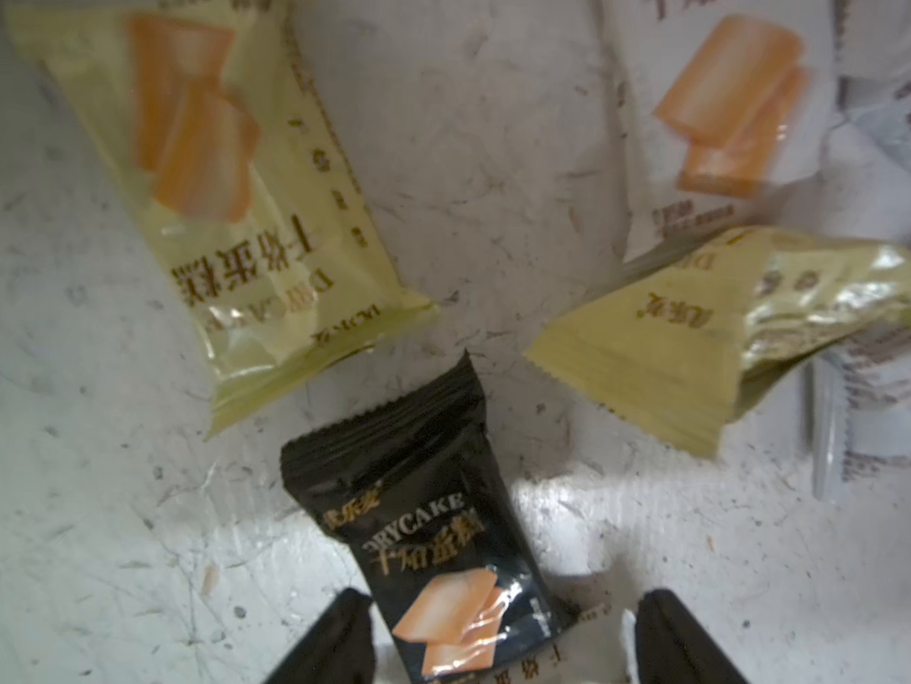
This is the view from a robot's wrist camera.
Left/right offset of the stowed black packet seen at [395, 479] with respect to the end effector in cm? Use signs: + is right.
-2.6
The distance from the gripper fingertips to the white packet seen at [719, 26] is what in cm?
11.8
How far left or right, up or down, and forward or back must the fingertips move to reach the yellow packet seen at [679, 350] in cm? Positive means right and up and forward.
3.1, 5.2, 1.0
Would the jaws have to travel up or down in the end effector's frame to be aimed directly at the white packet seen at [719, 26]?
up
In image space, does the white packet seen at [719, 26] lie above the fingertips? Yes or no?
yes
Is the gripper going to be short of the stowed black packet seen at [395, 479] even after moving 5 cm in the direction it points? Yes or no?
no
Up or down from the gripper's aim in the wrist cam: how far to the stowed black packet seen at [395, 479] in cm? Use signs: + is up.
1.6
